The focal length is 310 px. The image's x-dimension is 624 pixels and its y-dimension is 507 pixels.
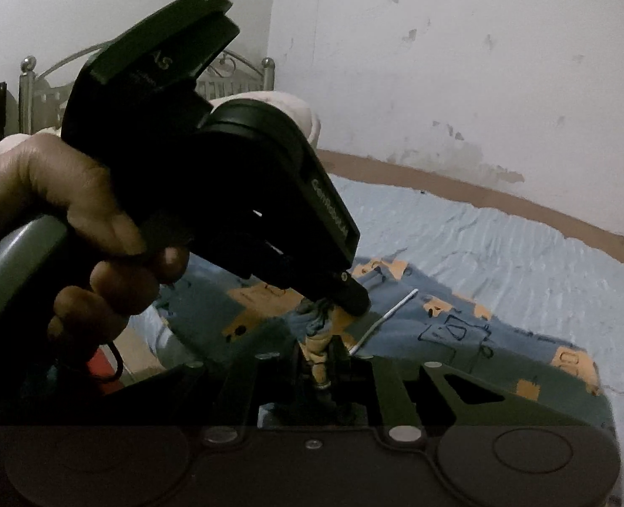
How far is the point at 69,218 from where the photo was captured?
3.67 inches

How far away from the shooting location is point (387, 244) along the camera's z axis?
0.411 meters

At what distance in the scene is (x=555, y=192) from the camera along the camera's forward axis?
3.514ft

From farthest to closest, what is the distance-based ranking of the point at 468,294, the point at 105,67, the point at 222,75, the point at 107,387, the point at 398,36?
the point at 222,75 → the point at 398,36 → the point at 468,294 → the point at 107,387 → the point at 105,67

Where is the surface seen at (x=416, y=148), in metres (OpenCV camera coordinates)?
(0.517, -0.529, 1.457)

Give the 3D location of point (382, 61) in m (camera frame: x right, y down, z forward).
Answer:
(0.360, -1.003, 1.396)

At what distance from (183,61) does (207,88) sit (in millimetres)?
1734

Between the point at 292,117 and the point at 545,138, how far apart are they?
3.556 feet

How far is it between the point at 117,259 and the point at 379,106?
5.404 ft

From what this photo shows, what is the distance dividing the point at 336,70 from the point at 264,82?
1.674 ft

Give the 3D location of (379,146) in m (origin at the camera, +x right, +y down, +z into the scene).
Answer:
(0.353, -0.565, 1.579)

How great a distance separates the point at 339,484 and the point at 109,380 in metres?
0.255

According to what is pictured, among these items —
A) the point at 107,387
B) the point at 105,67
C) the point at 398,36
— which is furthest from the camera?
the point at 398,36

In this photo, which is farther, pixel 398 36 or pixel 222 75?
pixel 222 75

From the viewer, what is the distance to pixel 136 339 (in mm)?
262

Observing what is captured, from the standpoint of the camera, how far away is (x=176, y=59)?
0.111 m

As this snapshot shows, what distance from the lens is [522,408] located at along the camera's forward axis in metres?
0.056

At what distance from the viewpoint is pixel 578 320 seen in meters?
0.248

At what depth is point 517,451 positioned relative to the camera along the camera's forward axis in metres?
0.041

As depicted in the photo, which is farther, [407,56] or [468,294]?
[407,56]

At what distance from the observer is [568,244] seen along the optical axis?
0.454 meters

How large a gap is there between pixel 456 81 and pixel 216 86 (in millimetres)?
1281

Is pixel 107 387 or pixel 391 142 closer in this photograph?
pixel 107 387
